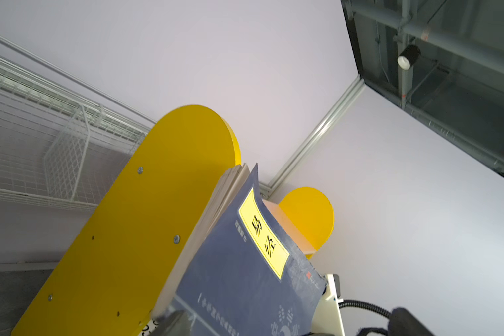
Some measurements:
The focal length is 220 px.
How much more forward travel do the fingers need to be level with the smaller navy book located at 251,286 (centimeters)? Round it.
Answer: approx. 7 cm
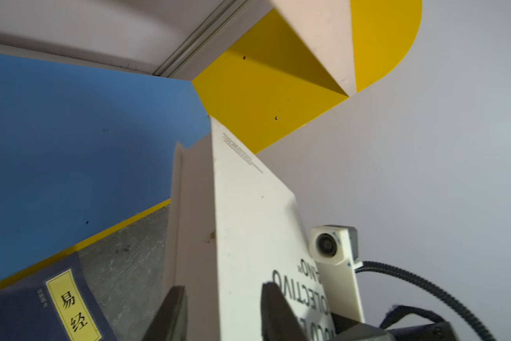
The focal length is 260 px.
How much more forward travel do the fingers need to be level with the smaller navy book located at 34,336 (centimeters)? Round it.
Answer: approx. 12 cm
